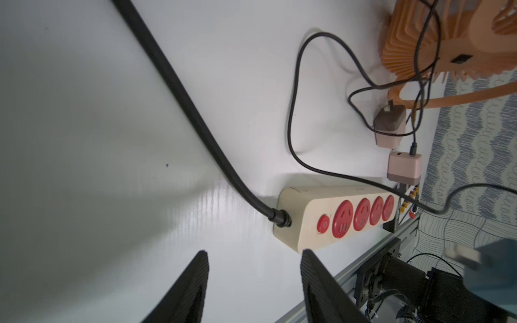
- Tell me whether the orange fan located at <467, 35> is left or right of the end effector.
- Right.
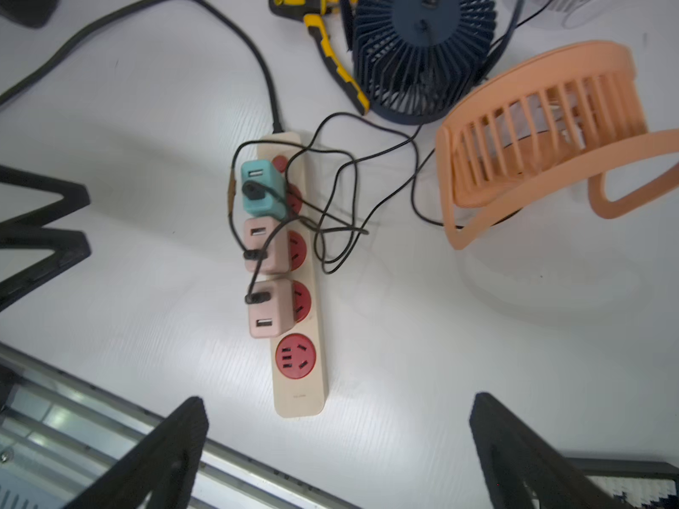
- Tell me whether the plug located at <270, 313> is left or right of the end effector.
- Left.
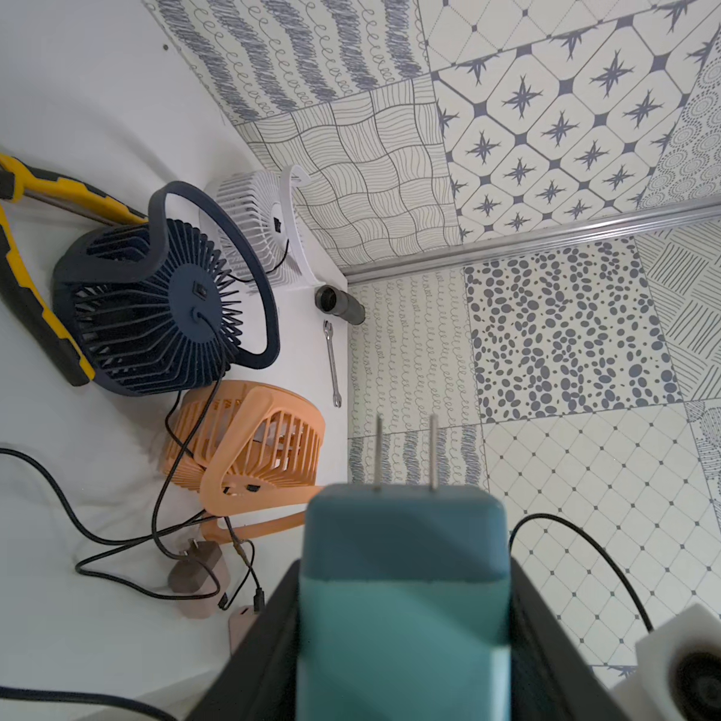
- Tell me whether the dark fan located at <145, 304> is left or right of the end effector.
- Left.
